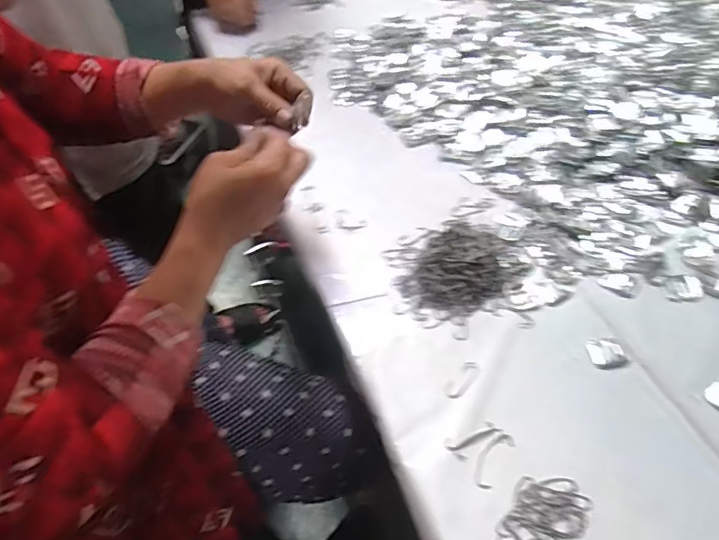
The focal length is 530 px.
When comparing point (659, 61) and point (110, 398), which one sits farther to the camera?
point (659, 61)

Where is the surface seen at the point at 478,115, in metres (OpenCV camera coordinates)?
(0.171, -0.222, 0.756)

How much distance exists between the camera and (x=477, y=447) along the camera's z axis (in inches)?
18.24

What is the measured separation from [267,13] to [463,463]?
939 mm

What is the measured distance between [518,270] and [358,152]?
0.29 meters

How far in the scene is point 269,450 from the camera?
57.7 cm

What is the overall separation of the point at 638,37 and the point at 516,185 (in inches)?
16.74

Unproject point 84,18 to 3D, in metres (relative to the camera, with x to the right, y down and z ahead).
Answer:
(-0.392, -0.358, 0.751)

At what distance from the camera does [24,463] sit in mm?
277

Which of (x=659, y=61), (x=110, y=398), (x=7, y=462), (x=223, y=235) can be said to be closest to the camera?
(x=7, y=462)

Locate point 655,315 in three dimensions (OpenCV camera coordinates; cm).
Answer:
(31.3, 4.8, 55.7)

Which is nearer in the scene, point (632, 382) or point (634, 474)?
point (634, 474)

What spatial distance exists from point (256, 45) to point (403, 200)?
0.47 metres

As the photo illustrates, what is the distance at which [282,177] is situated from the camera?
1.414ft

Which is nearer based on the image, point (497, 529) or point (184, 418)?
point (497, 529)

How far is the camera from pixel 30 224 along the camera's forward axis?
0.33 metres

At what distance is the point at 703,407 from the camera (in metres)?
0.49

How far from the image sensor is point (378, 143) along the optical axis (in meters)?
0.75

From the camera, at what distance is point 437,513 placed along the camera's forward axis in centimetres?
43.3

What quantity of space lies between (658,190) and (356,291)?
41.0 centimetres

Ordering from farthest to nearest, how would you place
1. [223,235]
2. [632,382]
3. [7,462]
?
1. [632,382]
2. [223,235]
3. [7,462]

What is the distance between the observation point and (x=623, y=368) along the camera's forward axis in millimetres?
510
